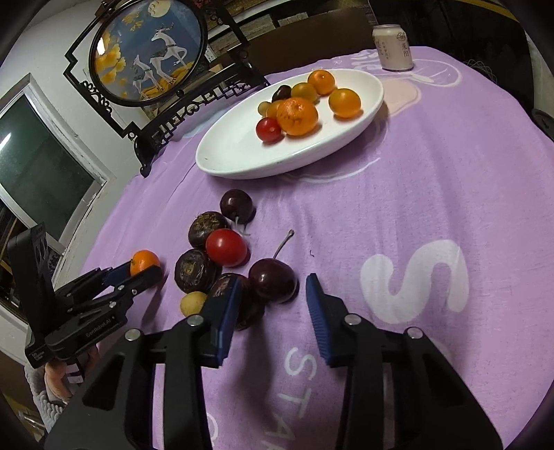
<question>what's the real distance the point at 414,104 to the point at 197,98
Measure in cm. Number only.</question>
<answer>47.0</answer>
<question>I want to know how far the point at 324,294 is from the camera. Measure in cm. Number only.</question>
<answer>9.9</answer>
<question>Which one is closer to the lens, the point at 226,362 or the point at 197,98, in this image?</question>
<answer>point at 226,362</answer>
